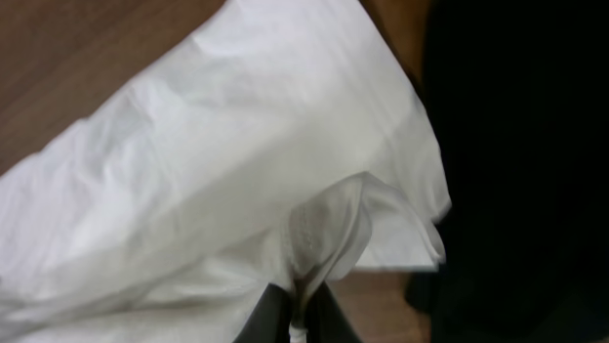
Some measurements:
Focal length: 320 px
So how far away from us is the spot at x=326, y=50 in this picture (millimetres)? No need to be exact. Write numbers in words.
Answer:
One hundred ninety millimetres
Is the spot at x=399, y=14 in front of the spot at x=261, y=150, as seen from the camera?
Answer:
Yes
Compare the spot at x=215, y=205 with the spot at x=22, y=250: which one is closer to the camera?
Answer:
The spot at x=215, y=205
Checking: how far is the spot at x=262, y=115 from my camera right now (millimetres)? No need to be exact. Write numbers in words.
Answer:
Two hundred eight millimetres
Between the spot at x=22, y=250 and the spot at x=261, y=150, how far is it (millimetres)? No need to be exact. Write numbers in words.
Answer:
Two hundred seventy-five millimetres
